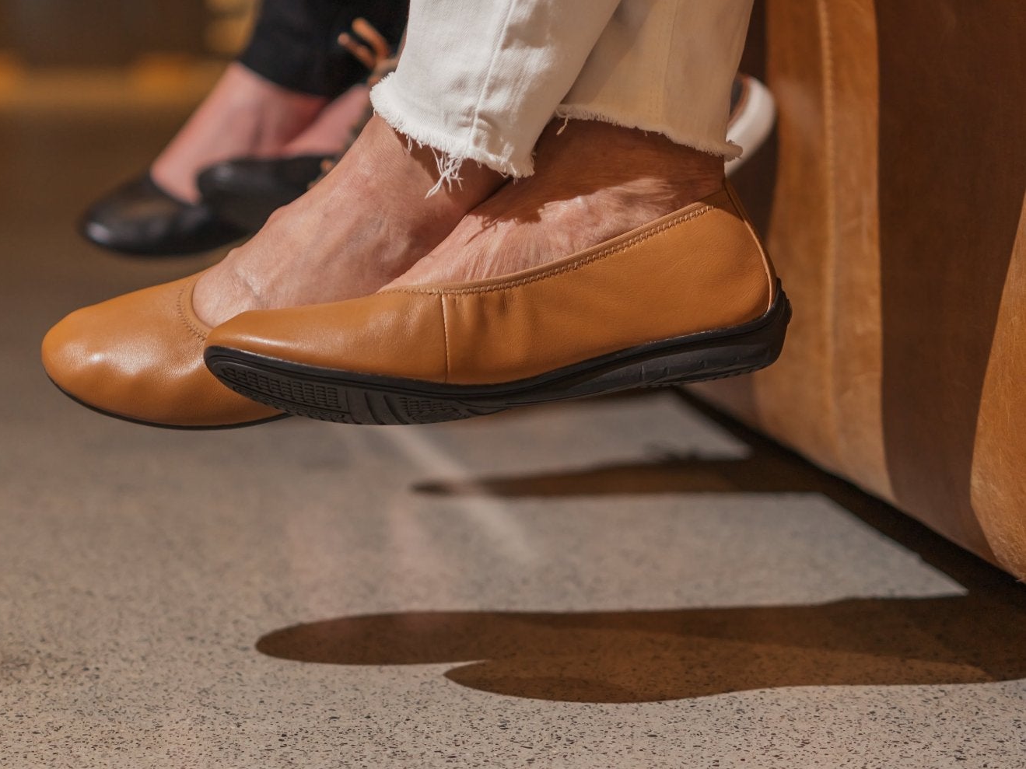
1. Could you estimate how far the black ballet flat located at (154,222) is from the camera?
1. 1434 mm
2. 684 mm
1. 1434 mm
2. Could you estimate how far the cognac leather shoe located at (524,329) is from the camera?
1. 487 mm
2. 881 mm
2. 881 mm
3. Could you estimate how far the black rubber sole located at (510,395) is from the camera?
1. 558 mm
2. 883 mm
3. 1398 mm
2. 883 mm
4. Could you estimate how far the spot at (810,193) is from the camera?
1. 1912 mm
2. 1128 mm
2. 1128 mm
5. Could you estimate how far the spot at (443,355) is from the camera?
1. 438 mm
2. 870 mm
2. 870 mm
6. Could you estimate how far the spot at (474,15) is from the camera?
1. 526 mm
2. 856 mm
2. 856 mm
7. Report the depth value at the spot at (817,266).
1. 341 mm
2. 1124 mm
3. 619 mm
2. 1124 mm
8. Estimate the distance that separates the black rubber sole located at (510,395) and the black ballet flat located at (154,222).
1. 383 mm
2. 597 mm
2. 597 mm
